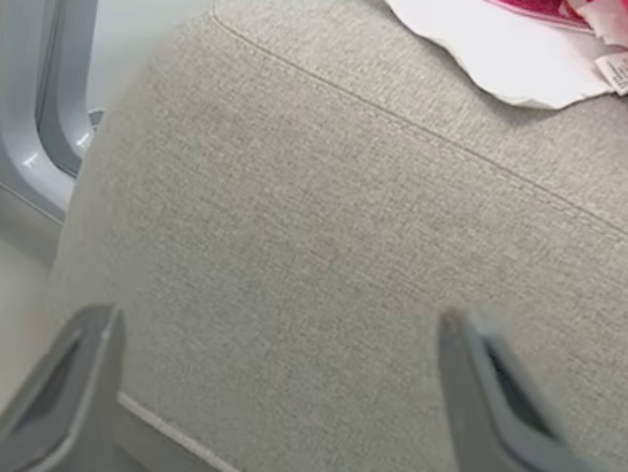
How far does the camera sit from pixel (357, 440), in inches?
Roughly 15.0 in.
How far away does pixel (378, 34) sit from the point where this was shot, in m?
Roughly 0.394 m.
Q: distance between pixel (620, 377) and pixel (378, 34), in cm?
Roughly 19.4 cm.
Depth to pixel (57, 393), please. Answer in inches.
Roughly 3.4 in.
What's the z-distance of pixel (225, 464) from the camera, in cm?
Roughly 42.8 cm.
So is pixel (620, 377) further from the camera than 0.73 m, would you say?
No.
